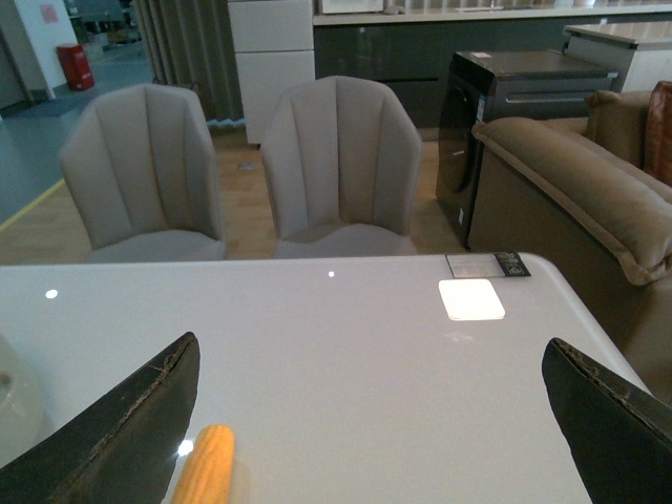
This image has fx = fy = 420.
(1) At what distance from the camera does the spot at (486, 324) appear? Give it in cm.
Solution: 63.1
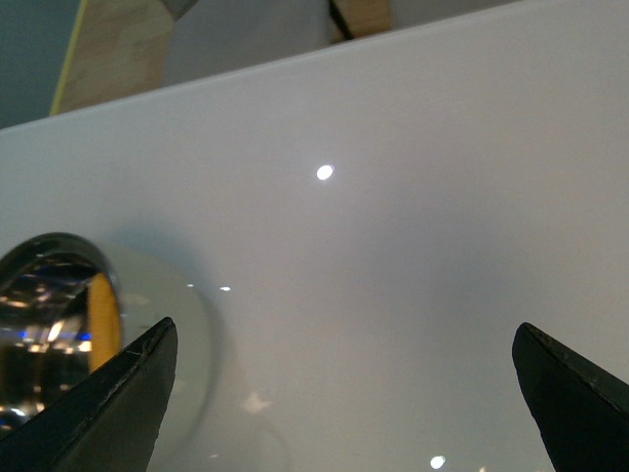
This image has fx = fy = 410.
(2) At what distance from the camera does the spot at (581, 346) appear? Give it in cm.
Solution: 32.6
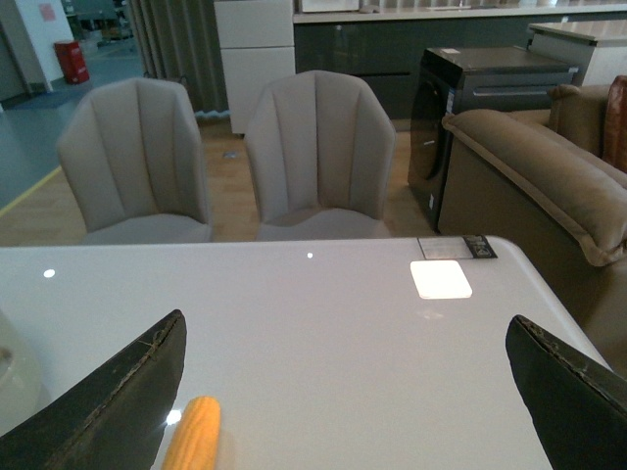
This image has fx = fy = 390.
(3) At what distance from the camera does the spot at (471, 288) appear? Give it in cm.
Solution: 65.9
